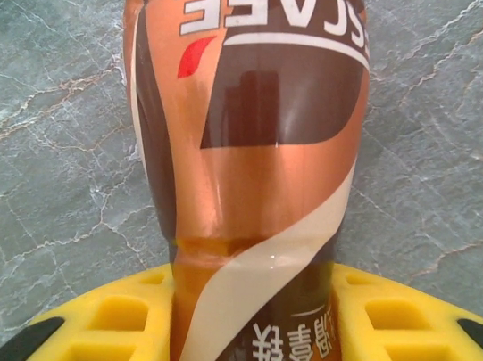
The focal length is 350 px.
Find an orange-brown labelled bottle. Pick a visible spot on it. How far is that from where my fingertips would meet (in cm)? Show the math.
Where the fingertips would meet: at (260, 280), depth ≈ 9.3 cm
Orange-brown labelled bottle: at (246, 40), depth ≈ 6.2 cm
Forward = object depth - fingertip depth = 6.2 - 9.3 = -3.1 cm
Right of the fingertips ≈ -0.3 cm
Down from the fingertips ≈ -5.5 cm
Straight-line distance = √(forward² + right² + down²) = √((-3.1)² + (-0.3)² + (-5.5)²) = 6.3 cm
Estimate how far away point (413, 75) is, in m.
0.121
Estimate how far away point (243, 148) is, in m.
0.062
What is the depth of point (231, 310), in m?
0.064
